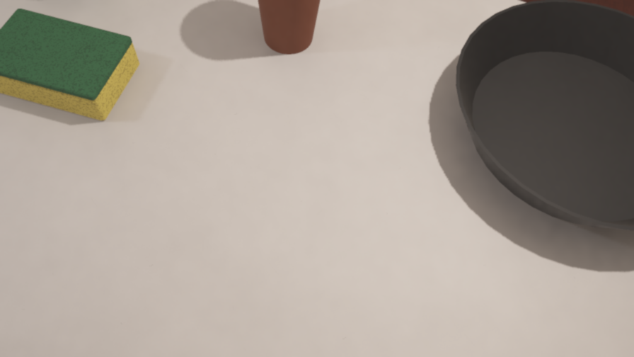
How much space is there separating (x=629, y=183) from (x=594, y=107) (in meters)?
0.082

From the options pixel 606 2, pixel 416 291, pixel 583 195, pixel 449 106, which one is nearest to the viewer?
pixel 416 291

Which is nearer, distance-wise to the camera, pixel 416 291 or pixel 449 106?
pixel 416 291

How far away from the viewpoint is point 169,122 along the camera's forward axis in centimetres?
45.1

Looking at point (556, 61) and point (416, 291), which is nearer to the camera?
point (416, 291)

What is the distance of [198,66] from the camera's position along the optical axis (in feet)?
1.592

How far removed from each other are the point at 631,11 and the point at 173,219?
1.633 metres

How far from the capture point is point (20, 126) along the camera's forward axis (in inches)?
17.33

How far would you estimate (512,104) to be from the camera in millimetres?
479

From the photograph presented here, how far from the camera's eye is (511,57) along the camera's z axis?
1.670 ft

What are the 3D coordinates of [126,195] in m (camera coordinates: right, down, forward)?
(-0.151, 0.014, 0.413)

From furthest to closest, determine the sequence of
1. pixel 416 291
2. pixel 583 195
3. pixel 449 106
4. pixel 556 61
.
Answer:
pixel 556 61 → pixel 449 106 → pixel 583 195 → pixel 416 291

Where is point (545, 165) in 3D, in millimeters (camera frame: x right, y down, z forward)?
(196, -11, 447)

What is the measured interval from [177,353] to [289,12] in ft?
0.940

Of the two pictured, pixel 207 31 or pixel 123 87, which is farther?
pixel 207 31

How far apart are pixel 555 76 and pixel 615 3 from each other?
4.334ft

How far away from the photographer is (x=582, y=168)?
448 millimetres

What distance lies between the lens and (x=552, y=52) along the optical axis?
51.6 cm

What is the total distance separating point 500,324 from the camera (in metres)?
0.380

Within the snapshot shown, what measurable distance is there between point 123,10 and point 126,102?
0.382ft

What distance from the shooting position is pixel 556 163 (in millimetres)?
449

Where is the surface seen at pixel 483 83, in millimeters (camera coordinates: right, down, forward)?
(157, -89, 490)

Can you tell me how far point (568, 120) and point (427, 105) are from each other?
0.422ft
